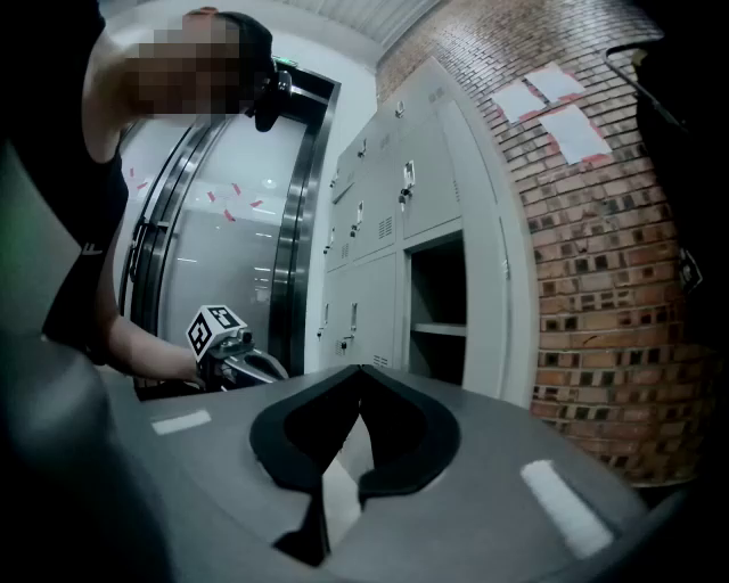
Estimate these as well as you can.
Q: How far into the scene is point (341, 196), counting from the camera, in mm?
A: 958 mm
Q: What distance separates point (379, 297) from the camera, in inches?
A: 21.9 in
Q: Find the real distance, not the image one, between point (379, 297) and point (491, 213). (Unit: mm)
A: 387 mm
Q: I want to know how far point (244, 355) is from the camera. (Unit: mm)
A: 240 mm
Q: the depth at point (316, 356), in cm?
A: 90.5 cm
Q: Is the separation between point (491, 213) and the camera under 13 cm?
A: No
